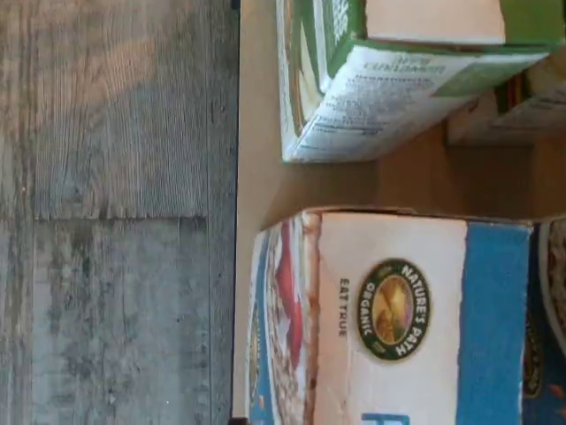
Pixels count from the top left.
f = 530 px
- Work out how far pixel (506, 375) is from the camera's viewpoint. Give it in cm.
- It's roughly 15.0 cm from the lens.
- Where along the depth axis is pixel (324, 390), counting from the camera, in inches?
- It's roughly 5.8 in from the lens.
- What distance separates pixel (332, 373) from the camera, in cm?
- Estimated at 14.8 cm.
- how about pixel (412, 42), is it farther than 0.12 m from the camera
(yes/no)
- Yes
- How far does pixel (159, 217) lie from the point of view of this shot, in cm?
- I'd estimate 41.8 cm.
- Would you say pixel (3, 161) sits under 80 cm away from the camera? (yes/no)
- Yes
